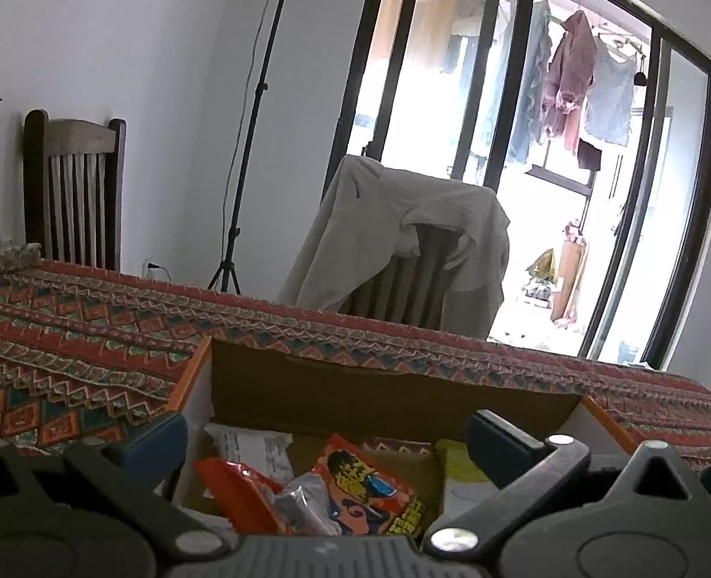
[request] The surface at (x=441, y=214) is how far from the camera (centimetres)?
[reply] 112.8cm.
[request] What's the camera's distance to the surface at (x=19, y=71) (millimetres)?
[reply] 508mm.
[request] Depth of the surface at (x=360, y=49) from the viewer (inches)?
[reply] 68.3in.
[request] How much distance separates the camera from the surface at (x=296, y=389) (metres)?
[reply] 0.320m.
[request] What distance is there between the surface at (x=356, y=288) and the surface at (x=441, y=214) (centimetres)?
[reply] 29.6cm.
